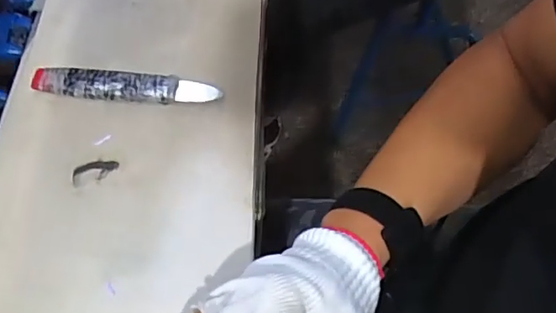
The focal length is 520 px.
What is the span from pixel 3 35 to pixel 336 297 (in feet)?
1.584

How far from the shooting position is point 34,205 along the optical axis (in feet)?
1.378

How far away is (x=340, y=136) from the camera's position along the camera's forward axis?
1292mm

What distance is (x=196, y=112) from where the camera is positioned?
467mm

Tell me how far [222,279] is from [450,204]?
18.5 cm

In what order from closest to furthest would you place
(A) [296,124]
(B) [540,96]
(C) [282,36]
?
(B) [540,96] < (C) [282,36] < (A) [296,124]

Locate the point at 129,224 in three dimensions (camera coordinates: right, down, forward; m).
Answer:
(-0.119, 0.055, 0.423)

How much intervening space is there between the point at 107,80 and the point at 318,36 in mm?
483

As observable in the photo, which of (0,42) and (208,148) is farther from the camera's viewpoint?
(0,42)

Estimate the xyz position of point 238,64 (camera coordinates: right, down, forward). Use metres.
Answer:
(-0.037, -0.086, 0.491)

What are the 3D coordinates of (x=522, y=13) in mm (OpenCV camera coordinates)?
(186, -109, 398)

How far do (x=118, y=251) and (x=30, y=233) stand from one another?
0.070 metres

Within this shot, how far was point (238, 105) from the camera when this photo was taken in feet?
1.561

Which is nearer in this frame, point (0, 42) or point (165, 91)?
point (165, 91)

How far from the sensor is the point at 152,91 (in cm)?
46.6

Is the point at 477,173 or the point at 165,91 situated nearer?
the point at 477,173

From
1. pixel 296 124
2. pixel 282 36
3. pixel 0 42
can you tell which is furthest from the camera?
pixel 296 124

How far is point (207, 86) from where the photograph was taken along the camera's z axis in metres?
0.474

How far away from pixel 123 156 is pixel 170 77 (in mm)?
83

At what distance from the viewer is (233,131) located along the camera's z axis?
0.465 meters

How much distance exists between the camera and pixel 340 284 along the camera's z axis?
0.331 metres

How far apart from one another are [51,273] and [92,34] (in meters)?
0.232

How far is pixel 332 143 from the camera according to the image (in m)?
1.289
